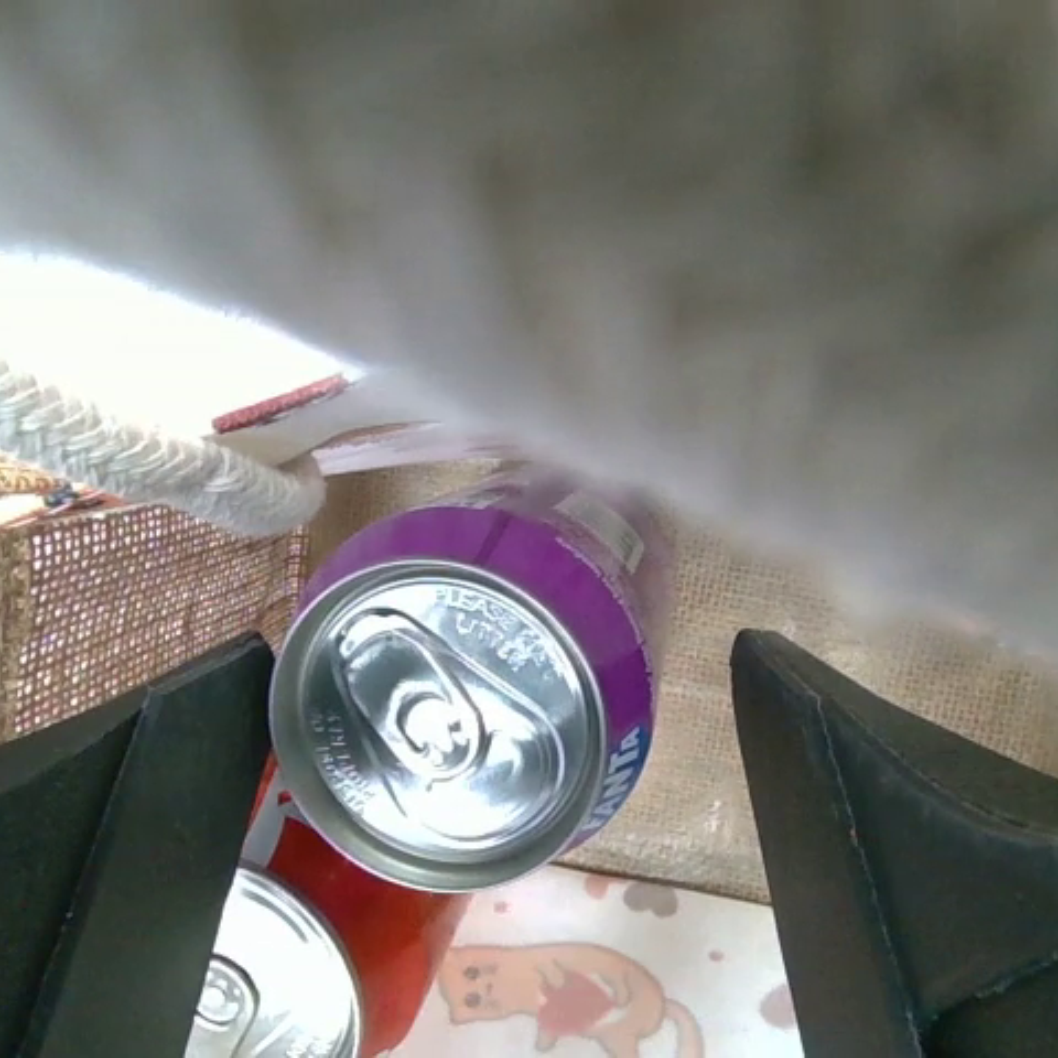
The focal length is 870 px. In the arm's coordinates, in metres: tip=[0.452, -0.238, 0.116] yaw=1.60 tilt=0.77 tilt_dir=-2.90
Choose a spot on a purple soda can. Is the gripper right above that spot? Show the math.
Purple soda can: pixel (461, 704)
Going straight down, the gripper lands at: (504, 647)
Error right in the picture ≈ 0.003 m
Error up in the picture ≈ 0.001 m
Picture right, in the arm's axes = (cos(yaw), sin(yaw)) = (cos(1.60), sin(1.60)) = (-0.029, 1.000)
Picture up, in the arm's axes = (-sin(yaw), cos(yaw)) = (-1.000, -0.029)
Move = error right * picture right + error up * picture up = 0.003 * (-0.029, 1.000) + 0.001 * (-1.000, -0.029) = (-0.001, 0.003) m
Goal = tip + move = (0.452, -0.238) + (-0.001, 0.003) = (0.451, -0.235) m
Length of the move = sqrt((-0.001)^2 + 0.003^2) = 0.003 m
Lined up (within 0.02 m)? 0.003 < 0.02, so yes
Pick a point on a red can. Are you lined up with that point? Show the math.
Red can: pixel (393, 926)
Going straight down, the gripper lands at: (504, 647)
Error right in the picture ≈ -0.018 m
Error up in the picture ≈ -0.049 m
Picture right, in the arm's axes = (cos(yaw), sin(yaw)) = (cos(1.60), sin(1.60)) = (-0.029, 1.000)
Picture up, in the arm's axes = (-sin(yaw), cos(yaw)) = (-1.000, -0.029)
Move = error right * picture right + error up * picture up = -0.018 * (-0.029, 1.000) + (-0.049) * (-1.000, -0.029) = (0.050, -0.017) m
Goal = tip + move = (0.452, -0.238) + (0.050, -0.017) = (0.502, -0.255) m
Length of the move = sqrt(0.050^2 + (-0.017)^2) = 0.053 m
Lined up (within 0.02 m)? 0.053 >= 0.02, so no
